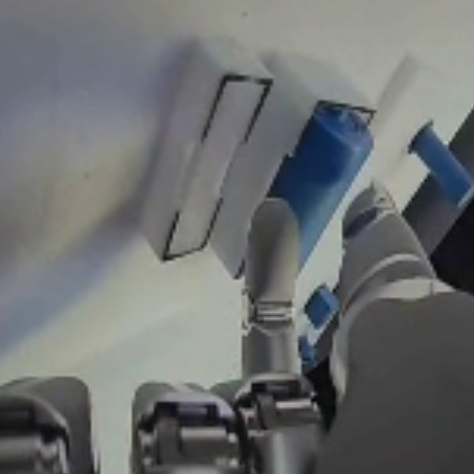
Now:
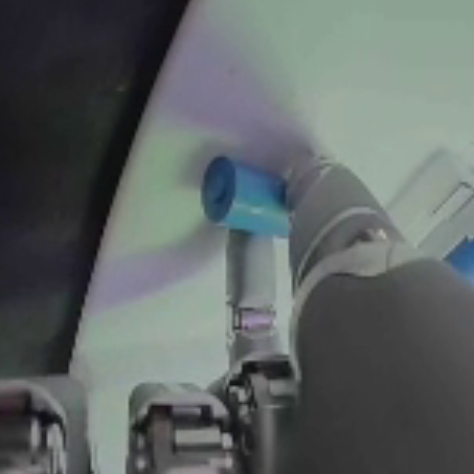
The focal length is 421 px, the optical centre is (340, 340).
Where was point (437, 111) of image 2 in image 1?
out of view
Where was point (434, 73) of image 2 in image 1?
out of view
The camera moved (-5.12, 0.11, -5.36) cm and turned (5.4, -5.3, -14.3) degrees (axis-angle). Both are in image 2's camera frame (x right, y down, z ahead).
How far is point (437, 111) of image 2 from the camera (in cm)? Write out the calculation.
Match in image 1: out of view, so can't triangulate
Depth ~ 13.3 cm
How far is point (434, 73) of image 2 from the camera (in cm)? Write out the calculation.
Match in image 1: out of view, so can't triangulate
Depth ~ 11.8 cm
